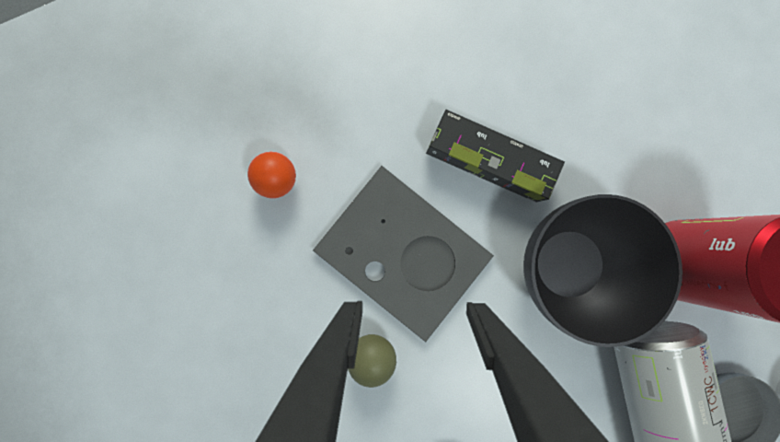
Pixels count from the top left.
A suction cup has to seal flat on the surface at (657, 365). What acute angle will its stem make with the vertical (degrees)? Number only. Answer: 40
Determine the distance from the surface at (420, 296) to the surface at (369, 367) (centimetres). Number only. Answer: 7.6
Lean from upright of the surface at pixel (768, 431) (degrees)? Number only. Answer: 7
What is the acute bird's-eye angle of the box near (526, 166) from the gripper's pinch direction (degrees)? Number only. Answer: 23
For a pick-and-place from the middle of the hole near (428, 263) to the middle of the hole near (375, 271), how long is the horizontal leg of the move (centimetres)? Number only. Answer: 4.8
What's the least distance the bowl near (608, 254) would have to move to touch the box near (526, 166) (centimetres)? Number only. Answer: 1.1
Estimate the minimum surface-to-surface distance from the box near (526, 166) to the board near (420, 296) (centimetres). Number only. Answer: 3.5
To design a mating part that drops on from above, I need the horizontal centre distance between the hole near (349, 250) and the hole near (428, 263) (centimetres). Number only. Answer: 7.2
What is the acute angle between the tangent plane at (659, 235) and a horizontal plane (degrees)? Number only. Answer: 86
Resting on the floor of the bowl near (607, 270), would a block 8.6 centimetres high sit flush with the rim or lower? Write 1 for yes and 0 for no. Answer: 0
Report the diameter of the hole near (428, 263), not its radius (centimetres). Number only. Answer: 5.0
